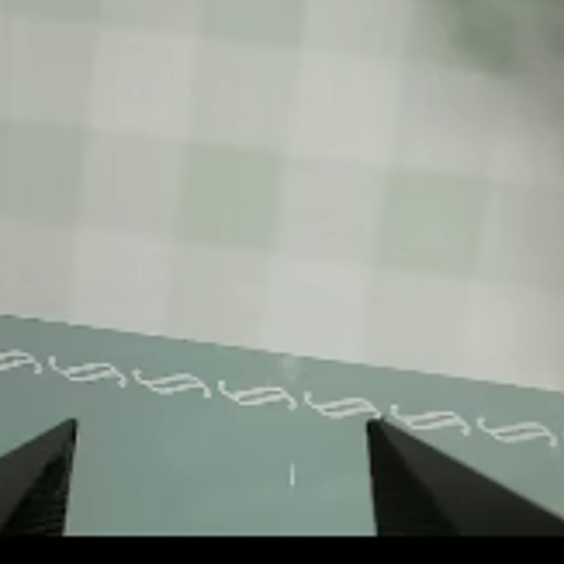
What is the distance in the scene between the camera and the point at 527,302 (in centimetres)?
32.7

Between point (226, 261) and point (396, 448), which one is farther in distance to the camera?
point (226, 261)

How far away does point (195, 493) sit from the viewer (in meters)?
0.33

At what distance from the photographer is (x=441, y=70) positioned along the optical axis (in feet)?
1.04

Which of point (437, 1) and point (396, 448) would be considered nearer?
point (396, 448)

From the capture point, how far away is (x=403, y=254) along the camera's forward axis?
323 millimetres

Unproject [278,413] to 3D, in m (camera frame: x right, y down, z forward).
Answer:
(-0.002, 0.054, 0.327)

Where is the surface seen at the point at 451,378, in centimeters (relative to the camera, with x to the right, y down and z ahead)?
(6.8, 3.9, 32.8)

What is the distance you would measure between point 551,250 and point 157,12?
18.2 cm

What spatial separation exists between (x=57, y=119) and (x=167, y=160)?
47 millimetres

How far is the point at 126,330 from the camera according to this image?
323mm

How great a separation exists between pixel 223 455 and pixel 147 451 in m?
0.03

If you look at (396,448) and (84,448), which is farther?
(84,448)

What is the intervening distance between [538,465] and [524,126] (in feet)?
0.45

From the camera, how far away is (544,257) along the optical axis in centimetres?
32.6

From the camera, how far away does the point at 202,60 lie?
0.31 metres

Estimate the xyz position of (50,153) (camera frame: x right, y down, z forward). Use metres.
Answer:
(-0.093, -0.052, 0.314)

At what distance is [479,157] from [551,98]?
35 millimetres

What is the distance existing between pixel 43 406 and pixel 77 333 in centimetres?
3.5

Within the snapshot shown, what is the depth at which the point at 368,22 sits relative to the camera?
12.33 inches

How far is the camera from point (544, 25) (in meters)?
0.32
